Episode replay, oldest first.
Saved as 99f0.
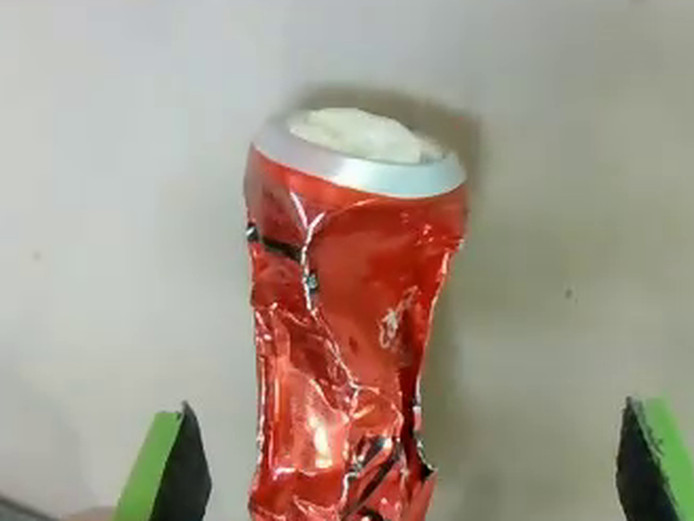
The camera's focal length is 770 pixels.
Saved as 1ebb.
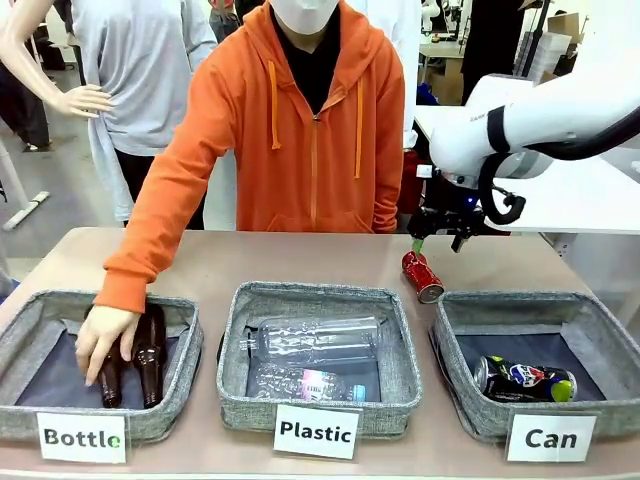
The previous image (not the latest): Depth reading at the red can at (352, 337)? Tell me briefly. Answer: Roughly 0.184 m from the viewpoint.
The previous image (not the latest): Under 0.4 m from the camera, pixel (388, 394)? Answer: yes
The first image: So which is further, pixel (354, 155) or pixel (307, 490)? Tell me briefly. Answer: Pixel (307, 490) is the more distant one.
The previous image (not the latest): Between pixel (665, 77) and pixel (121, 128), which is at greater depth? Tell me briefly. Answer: That would be pixel (121, 128).
